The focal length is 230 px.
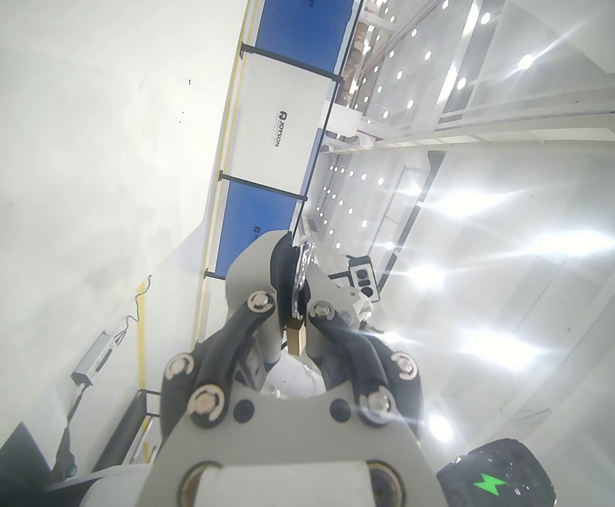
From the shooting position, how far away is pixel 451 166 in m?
4.782

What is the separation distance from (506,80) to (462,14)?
2.226 m

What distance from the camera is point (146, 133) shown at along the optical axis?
0.278 metres

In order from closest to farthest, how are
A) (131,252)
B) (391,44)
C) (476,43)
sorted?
(131,252), (476,43), (391,44)

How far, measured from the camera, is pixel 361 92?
7433 mm

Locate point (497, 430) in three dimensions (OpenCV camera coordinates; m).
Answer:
(3.264, 2.918, 3.443)

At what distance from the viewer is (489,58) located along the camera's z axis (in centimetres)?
354.1

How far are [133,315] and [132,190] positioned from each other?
174.8cm

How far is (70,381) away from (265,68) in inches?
124.14

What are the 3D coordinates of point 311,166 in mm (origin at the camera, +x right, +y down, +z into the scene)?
(154, -1096, 2907)

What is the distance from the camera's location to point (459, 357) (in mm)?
4083

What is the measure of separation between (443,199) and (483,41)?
3.004 m

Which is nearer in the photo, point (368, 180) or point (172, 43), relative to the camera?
point (172, 43)

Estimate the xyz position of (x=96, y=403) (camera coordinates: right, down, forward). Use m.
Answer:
(-1.289, 0.958, 1.357)

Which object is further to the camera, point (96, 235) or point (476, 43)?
point (476, 43)

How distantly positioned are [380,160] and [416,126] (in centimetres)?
158.2

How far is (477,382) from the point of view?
3719 millimetres

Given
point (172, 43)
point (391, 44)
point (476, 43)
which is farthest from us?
point (391, 44)

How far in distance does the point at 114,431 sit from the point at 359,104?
9331 mm

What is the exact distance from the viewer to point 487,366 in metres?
3.597

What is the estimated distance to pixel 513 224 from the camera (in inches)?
137.89

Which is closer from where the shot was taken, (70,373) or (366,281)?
(366,281)

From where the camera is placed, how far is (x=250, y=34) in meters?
2.339
